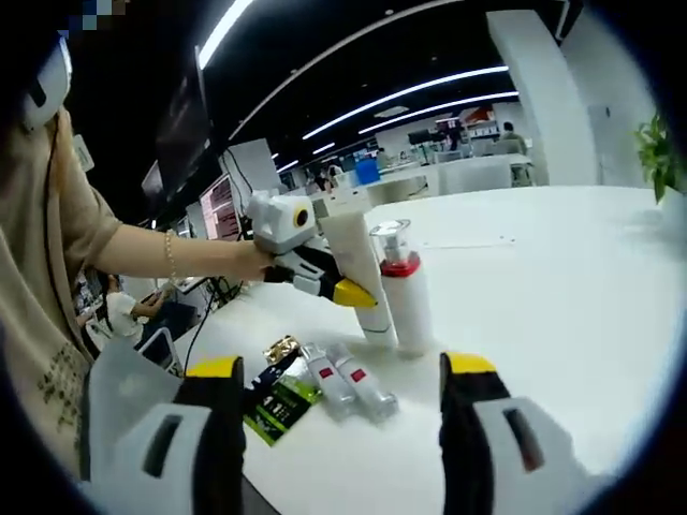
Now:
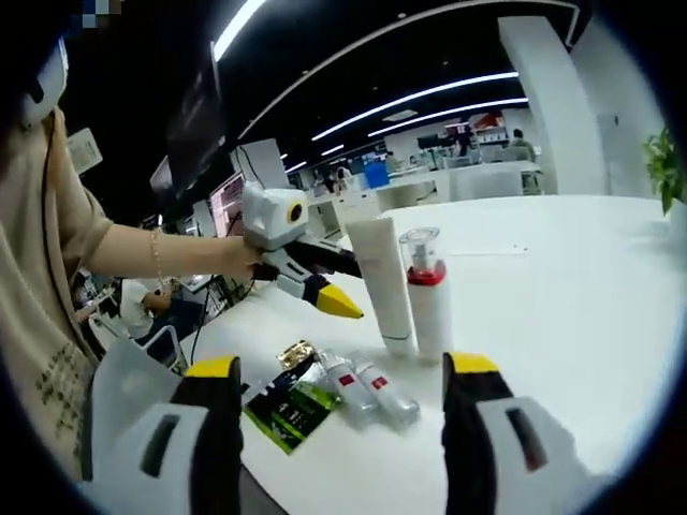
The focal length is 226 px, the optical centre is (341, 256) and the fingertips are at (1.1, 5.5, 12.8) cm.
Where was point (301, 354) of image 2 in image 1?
[285, 349]
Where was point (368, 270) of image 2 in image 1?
[343, 264]
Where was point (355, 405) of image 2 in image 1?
[334, 396]
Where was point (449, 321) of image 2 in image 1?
[427, 313]
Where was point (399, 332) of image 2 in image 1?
[378, 325]
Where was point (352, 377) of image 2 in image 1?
[331, 369]
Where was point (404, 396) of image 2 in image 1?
[381, 388]
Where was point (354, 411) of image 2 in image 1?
[333, 403]
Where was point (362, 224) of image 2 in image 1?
[334, 219]
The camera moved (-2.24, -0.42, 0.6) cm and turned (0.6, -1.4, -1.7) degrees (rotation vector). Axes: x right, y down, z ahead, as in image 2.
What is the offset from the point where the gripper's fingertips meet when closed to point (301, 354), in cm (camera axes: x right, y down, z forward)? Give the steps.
Same point in image 1: (285, 349)
Lens distortion: too large to triangulate
Depth by eye: about 33.0 cm
Right of the camera: about -6.4 cm
Down from the camera: about 15.6 cm
Offset = (right, down, depth) - fingertips = (-6.4, 15.6, 33.0) - (1.1, 5.5, 12.8) = (-7.5, 10.1, 20.2) cm
Between the fingers? no
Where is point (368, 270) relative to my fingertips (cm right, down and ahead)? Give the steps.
Same point in image 1: (343, 264)
Lens distortion: small
Corrected for the turn = (343, 264) rotated by (-0.6, 1.4, 1.7) degrees = (348, 267)
Shift in x = 348 - 368 = -20 px
Pixels from centre = 348 - 341 = 7 px
Depth = (focal length * move right - pixels from centre * move ahead) / shift = (226 * (-2.24) - 7 * 0.6) / (-20) = (-506.24 - 4.2) / (-20) = -510.44 / (-20) = 25.5 cm
Right of the camera = (x - centre x) * depth / focal length = (368 - 341) * 25.5 / 226 = 3.0 cm
Down from the camera = (y - centre y) * depth / focal length = (270 - 256) * 25.5 / 226 = 1.6 cm
Offset = (right, down, depth) - fingertips = (3.0, 1.6, 25.5) - (1.1, 5.5, 12.8) = (1.9, -3.9, 12.7) cm
Between the fingers? no
